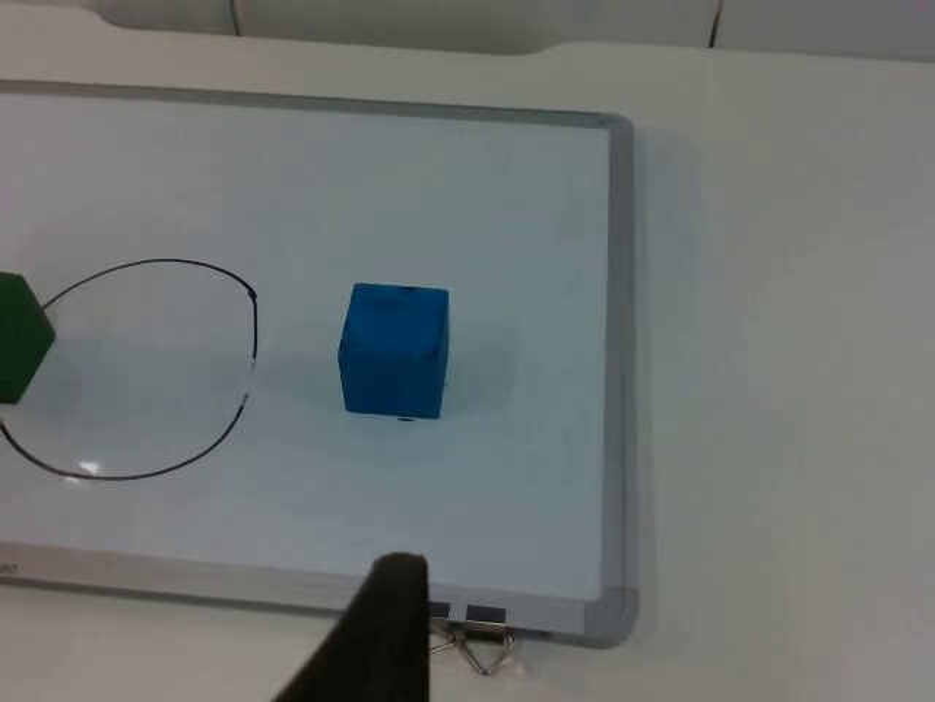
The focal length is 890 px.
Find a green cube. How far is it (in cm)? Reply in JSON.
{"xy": [27, 335], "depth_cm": 46.0}
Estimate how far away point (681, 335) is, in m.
0.510
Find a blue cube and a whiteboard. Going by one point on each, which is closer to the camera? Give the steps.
Blue cube: at (395, 340), depth ~ 43.1 cm
Whiteboard: at (307, 201), depth ~ 57.9 cm
Comparison: 43.1 < 57.9
Closer to the camera: blue cube
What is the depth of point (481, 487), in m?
0.438
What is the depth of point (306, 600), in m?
0.403
